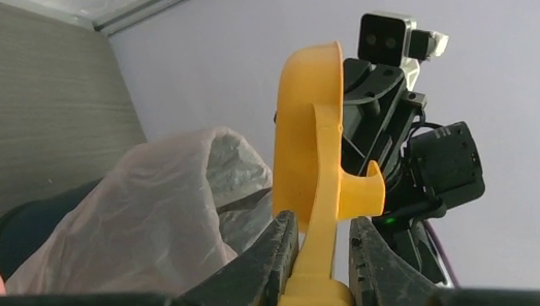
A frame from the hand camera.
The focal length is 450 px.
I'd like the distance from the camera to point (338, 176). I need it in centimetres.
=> Approx. 16.5 cm
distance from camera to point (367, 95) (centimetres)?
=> Approx. 31.3 cm
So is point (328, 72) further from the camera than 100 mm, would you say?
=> Yes
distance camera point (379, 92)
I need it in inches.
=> Approx. 12.3 in
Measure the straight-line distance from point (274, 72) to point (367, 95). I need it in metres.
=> Approx. 0.540 m
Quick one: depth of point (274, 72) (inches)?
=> Approx. 33.0 in
